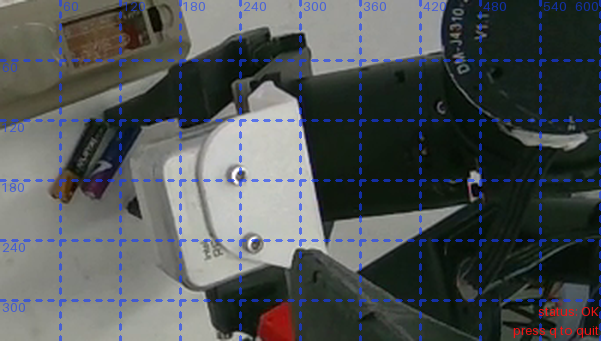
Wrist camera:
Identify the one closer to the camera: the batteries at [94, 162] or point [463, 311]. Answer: batteries at [94, 162]
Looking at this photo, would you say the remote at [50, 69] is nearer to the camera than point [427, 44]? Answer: yes
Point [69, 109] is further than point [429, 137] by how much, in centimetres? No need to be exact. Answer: 8
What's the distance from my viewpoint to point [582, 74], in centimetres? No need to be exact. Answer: 20
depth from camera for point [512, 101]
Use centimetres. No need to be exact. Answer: 20
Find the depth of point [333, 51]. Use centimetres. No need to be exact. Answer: 48
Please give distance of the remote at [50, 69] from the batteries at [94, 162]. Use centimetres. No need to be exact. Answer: 5
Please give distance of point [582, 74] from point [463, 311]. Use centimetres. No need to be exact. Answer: 40
